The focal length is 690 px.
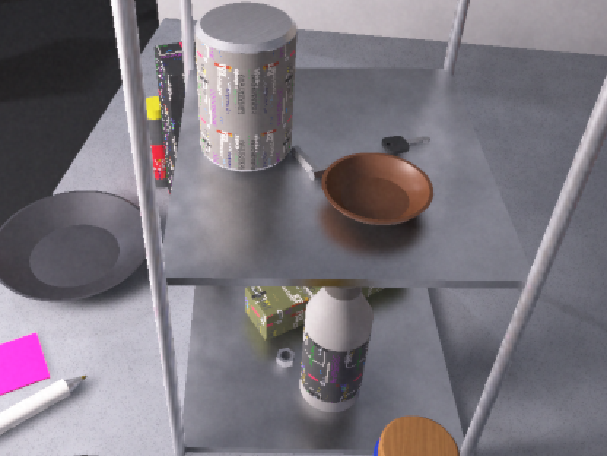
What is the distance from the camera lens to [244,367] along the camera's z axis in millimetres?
663

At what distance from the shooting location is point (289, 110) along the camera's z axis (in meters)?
0.52

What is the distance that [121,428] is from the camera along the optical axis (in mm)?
614

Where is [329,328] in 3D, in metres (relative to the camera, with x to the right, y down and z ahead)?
(0.020, 0.081, 0.562)

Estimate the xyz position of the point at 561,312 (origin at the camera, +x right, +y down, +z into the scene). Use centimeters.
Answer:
(26.8, 8.8, 75.1)

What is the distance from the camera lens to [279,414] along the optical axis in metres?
0.63

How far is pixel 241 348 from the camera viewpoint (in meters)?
0.68

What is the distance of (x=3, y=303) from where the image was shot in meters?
0.71

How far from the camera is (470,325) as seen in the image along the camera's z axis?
0.73 metres

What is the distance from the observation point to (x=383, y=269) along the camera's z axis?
0.47 meters

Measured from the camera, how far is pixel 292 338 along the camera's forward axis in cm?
69.2

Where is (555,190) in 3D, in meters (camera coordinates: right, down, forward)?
(0.316, -0.048, 0.902)

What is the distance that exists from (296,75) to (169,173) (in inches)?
9.27
